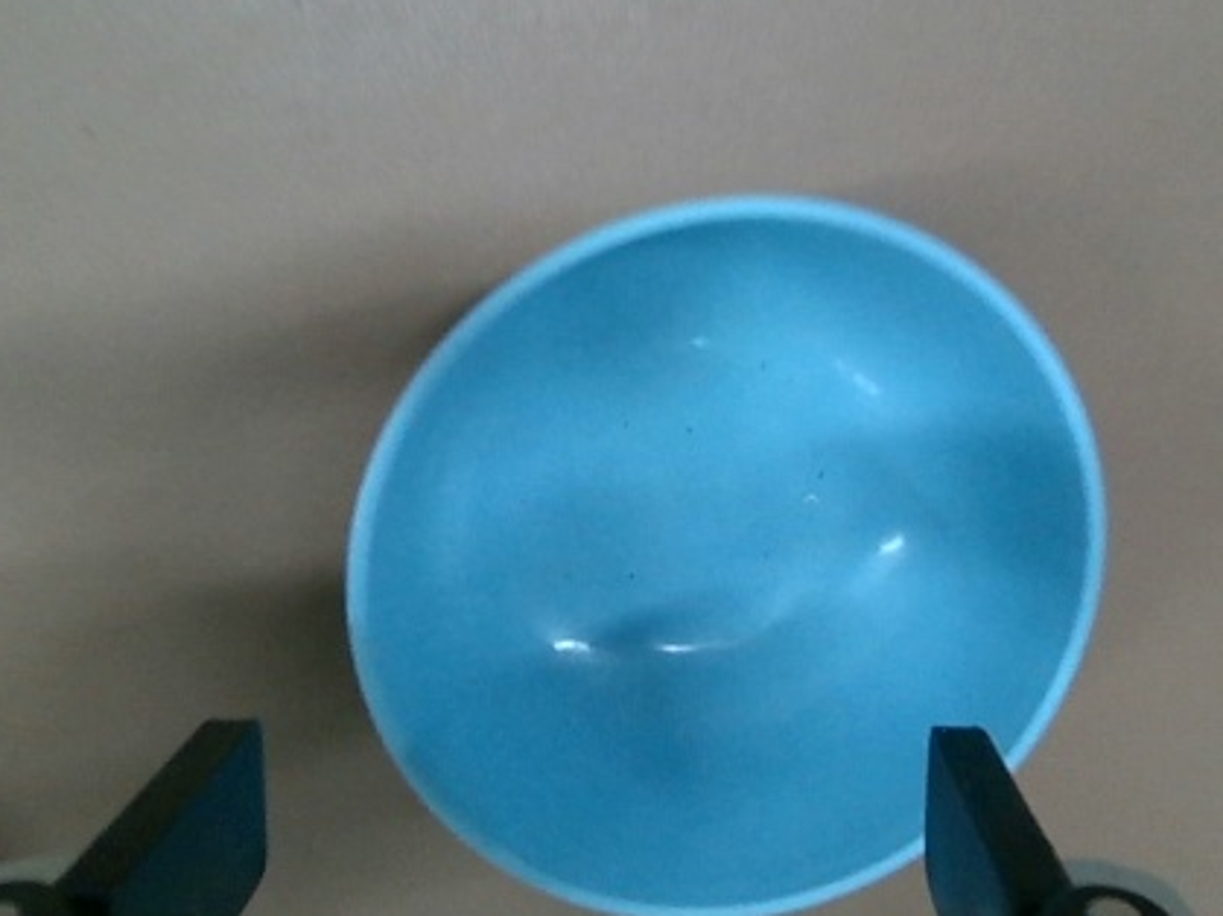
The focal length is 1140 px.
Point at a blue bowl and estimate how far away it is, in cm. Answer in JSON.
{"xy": [728, 552], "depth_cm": 25.1}
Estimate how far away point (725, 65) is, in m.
0.231
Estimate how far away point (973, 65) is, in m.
0.239
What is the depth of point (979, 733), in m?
0.145
